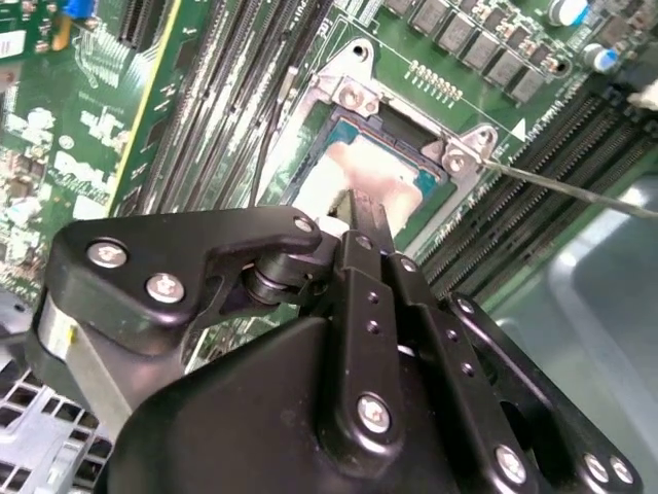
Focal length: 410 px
1. How far into the scene is the cpu @ (350, 170), counting from the camera? Reply in plain English.
The z-distance from the camera to the cpu @ (350, 170) is 0.155 m.
2. How far into the scene is pixel (634, 256), counting from the camera? Reply in plain English.
The z-distance from the camera to pixel (634, 256) is 0.151 m.
3. How far into the scene is pixel (573, 438), counting from the camera? Reply in plain English.
The z-distance from the camera to pixel (573, 438) is 0.087 m.
4. How far into the scene is pixel (359, 297), counting from the camera? Reply in plain English.
The z-distance from the camera to pixel (359, 297) is 0.092 m.
5. How far into the scene is pixel (152, 421), counting from the camera? Reply in plain English.
The z-distance from the camera to pixel (152, 421) is 0.055 m.
